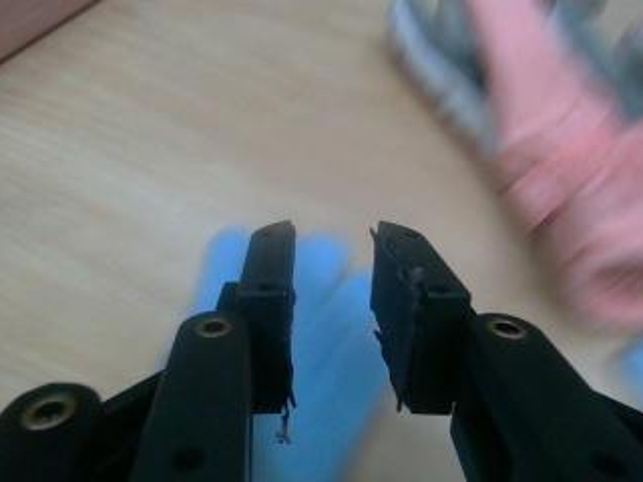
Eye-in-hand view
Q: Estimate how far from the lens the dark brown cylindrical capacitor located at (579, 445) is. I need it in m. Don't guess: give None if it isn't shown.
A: None
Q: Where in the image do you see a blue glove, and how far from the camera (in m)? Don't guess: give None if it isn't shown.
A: (322, 332), 0.157m
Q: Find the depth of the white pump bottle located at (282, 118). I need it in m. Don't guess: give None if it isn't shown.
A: None
